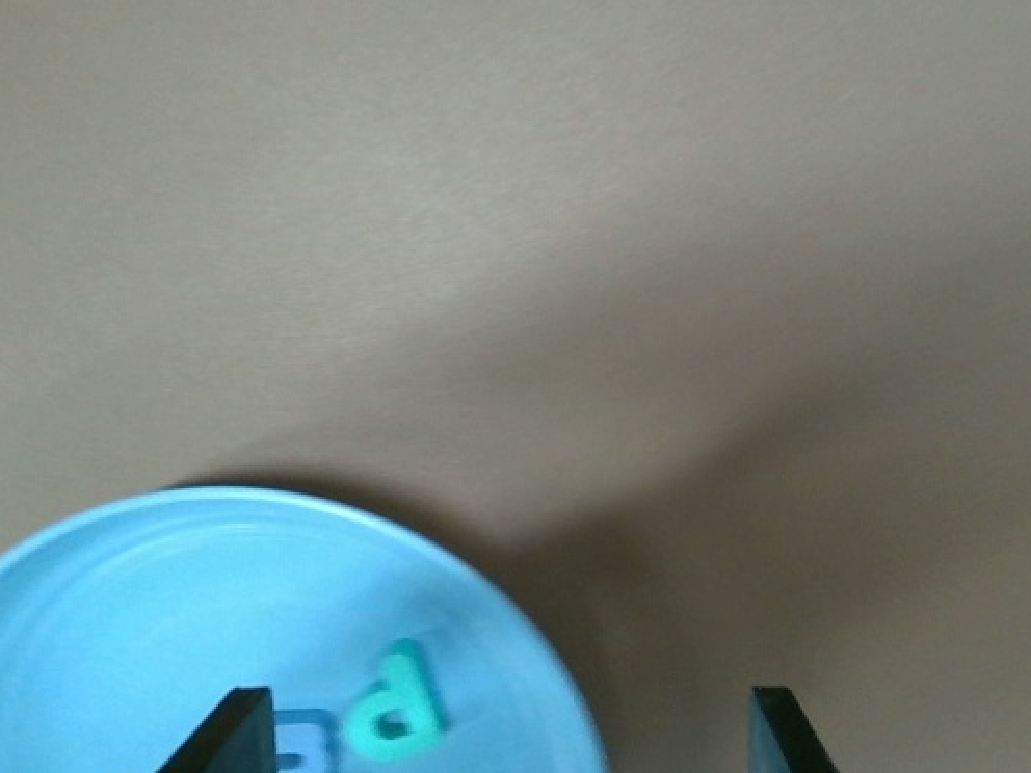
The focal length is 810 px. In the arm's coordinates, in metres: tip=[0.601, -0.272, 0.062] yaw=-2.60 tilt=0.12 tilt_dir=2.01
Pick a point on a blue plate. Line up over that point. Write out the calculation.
Blue plate: at (441, 759)
Where the gripper would land: (532, 566)
Offset right in the picture ~ -0.027 m
Offset up in the picture ~ -0.055 m
Picture right, in the arm's axes = (cos(yaw), sin(yaw)) = (cos(-2.60), sin(-2.60)) = (-0.857, -0.516)
Picture up, in the arm's axes = (-sin(yaw), cos(yaw)) = (0.516, -0.857)
Move = offset right * picture right + offset up * picture up = -0.027 * (-0.857, -0.516) + (-0.055) * (0.516, -0.857) = (-0.005, 0.061) m
Target = tip + move = (0.601, -0.272) + (-0.005, 0.061) = (0.596, -0.211) m
Length of the move = sqrt((-0.005)**2 + 0.061**2) = 0.061 m
Lined up to begin with (within 0.02 m)? 0.061 >= 0.02, so no
